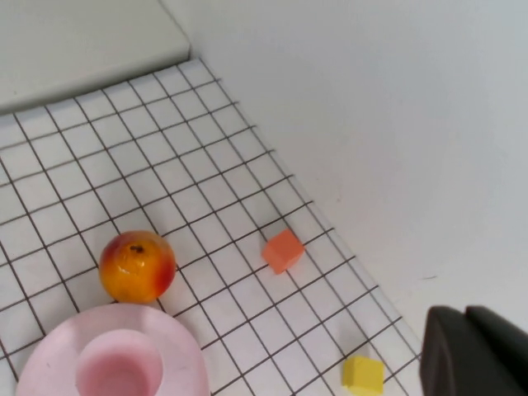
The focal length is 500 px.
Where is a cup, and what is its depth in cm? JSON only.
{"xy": [116, 371], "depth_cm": 51.9}
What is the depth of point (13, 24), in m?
0.73
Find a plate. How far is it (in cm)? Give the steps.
Position in the image: (177, 351)
Endpoints: (35, 349), (200, 349)
Span in pixels = 200 − 35 = 165 px
True span ≈ 17.2 cm
Distance from the camera = focal length × true span ÷ span in pixels = 500 × 17.2 ÷ 165 = 52.1 cm
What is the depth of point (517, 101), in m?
0.38
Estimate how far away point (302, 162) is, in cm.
68.8
